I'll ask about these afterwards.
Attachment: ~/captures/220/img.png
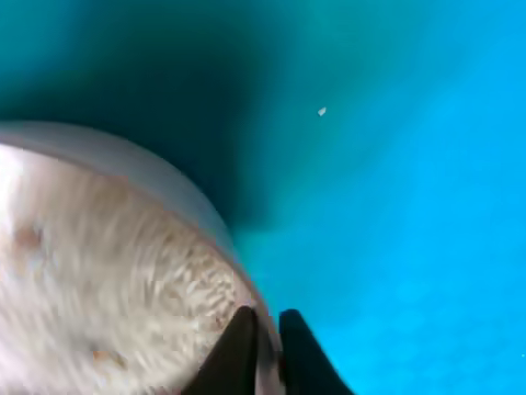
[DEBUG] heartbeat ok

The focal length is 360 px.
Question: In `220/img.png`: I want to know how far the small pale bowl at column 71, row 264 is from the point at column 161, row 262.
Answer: 2.5 cm.

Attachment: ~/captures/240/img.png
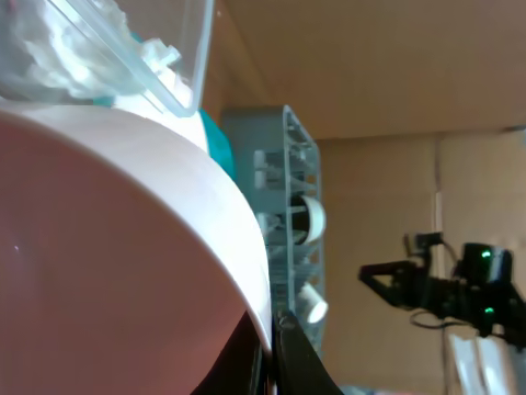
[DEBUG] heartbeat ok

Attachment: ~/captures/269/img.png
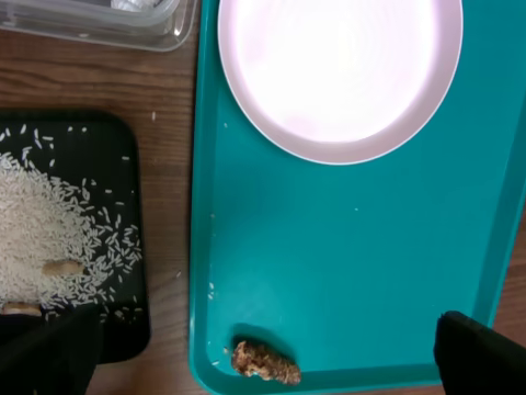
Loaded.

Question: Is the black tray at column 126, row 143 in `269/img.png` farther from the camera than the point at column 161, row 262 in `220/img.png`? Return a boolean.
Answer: True

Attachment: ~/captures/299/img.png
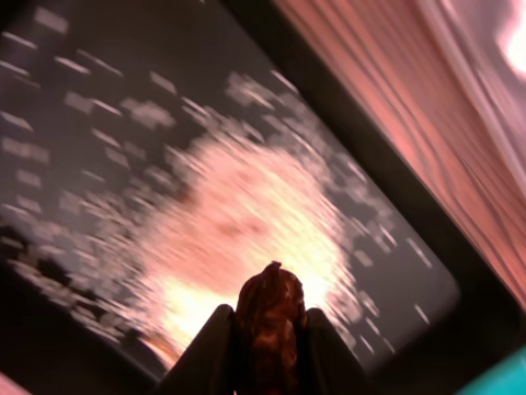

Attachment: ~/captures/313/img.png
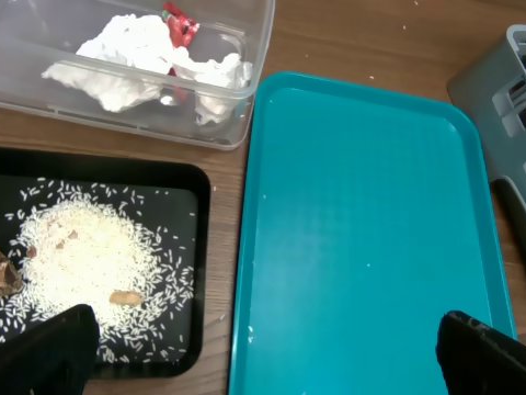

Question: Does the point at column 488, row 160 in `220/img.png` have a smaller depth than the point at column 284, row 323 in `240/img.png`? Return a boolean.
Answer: False

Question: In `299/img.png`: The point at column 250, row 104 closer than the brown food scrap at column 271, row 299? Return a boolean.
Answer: False

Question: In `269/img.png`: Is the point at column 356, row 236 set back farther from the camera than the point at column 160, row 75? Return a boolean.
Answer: True

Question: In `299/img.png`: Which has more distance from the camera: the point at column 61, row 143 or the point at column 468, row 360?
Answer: The point at column 468, row 360.

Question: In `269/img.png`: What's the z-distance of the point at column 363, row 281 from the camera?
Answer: 33.1 cm.

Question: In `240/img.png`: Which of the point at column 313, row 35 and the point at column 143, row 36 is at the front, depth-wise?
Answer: The point at column 143, row 36.

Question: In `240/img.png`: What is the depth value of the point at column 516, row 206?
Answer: 107.3 cm.

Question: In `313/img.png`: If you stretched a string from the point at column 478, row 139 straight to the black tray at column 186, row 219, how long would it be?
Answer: 38.7 cm.

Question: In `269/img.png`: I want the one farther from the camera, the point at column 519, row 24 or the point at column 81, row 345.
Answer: The point at column 519, row 24.

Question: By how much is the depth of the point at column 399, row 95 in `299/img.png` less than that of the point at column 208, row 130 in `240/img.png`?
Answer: 31.1 cm.

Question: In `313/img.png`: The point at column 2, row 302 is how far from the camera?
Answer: 30.2 cm.

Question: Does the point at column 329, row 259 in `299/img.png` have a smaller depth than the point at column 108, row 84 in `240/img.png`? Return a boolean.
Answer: True

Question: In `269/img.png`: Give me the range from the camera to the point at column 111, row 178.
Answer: 27.1 cm.

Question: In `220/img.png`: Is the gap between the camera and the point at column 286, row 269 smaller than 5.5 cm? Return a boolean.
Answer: False

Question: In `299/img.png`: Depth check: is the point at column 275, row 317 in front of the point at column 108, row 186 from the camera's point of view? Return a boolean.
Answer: True

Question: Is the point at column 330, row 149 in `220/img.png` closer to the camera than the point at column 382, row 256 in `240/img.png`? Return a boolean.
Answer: True

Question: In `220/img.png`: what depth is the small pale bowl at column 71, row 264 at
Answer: 10.2 cm.

